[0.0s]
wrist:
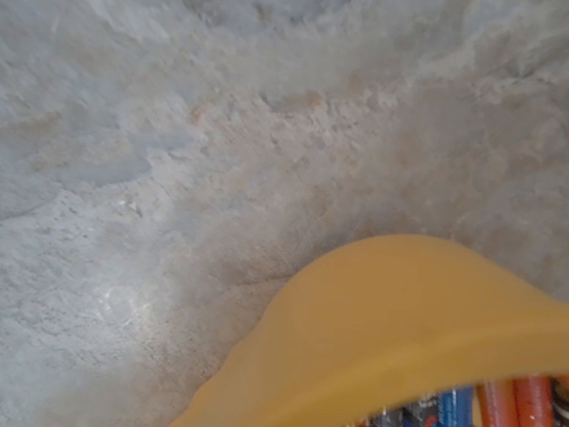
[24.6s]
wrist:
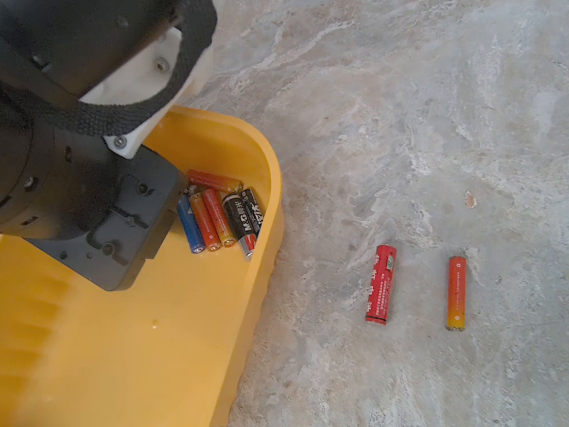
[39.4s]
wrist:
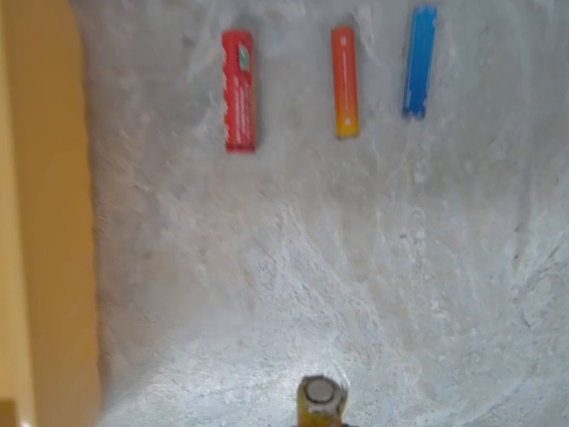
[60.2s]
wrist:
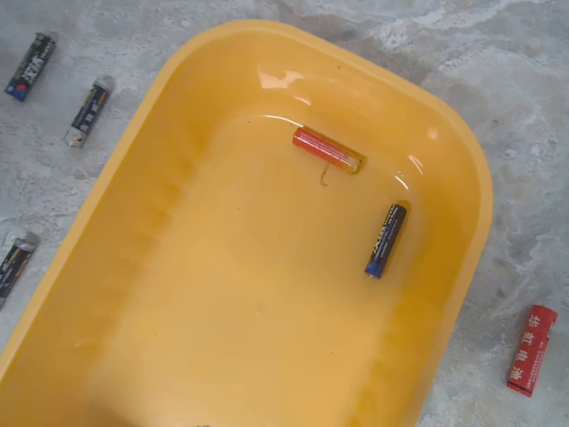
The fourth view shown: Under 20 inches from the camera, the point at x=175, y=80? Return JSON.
{"estimate": true}
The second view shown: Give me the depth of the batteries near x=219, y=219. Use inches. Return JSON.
{"estimate_in": 11.2}
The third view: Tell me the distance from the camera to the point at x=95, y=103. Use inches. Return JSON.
{"estimate_in": 7.5}
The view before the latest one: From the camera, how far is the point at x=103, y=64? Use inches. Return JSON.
{"estimate_in": 7.4}
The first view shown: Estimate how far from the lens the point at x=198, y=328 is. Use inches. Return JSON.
{"estimate_in": 4.5}
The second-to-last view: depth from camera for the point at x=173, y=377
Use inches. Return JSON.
{"estimate_in": 7.9}
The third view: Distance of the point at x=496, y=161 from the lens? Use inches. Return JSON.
{"estimate_in": 6.9}
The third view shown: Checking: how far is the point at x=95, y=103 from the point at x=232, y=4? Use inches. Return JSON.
{"estimate_in": 3.0}
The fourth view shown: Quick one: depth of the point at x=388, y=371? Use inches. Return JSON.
{"estimate_in": 8.0}
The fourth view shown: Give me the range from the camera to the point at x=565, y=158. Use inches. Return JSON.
{"estimate_in": 9.2}
